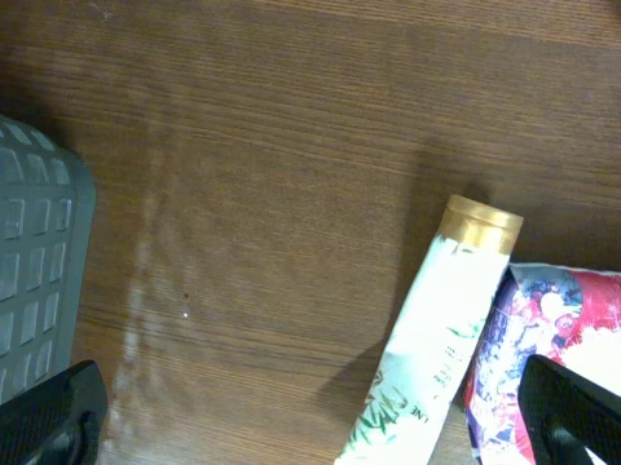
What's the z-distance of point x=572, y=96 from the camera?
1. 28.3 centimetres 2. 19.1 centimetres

1

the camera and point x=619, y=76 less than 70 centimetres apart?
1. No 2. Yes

2

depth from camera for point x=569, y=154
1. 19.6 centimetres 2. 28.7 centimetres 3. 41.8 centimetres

2

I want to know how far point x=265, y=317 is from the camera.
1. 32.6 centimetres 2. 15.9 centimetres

1

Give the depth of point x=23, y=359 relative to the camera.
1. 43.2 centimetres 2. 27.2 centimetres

2

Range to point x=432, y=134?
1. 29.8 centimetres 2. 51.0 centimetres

1

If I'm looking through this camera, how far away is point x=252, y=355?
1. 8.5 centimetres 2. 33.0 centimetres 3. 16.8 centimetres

2

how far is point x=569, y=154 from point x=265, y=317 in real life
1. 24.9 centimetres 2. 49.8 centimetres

1

